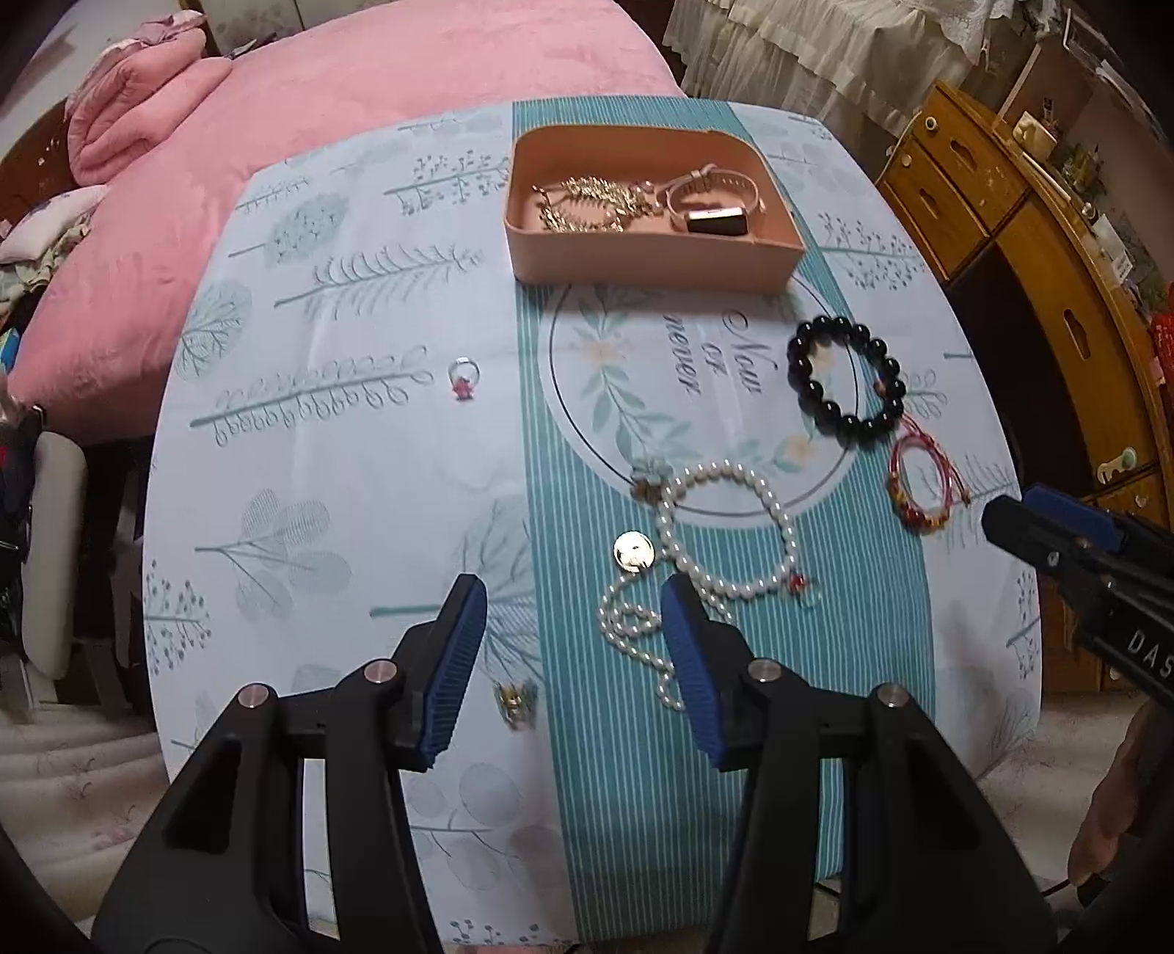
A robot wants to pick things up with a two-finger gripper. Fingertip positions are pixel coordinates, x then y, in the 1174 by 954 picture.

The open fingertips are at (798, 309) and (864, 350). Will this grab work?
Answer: No

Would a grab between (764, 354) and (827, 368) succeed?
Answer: Yes

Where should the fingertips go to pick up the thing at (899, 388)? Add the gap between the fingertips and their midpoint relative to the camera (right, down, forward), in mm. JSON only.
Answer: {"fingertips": [[828, 305], [840, 357]], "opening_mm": 42, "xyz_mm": [173, -89, 257]}

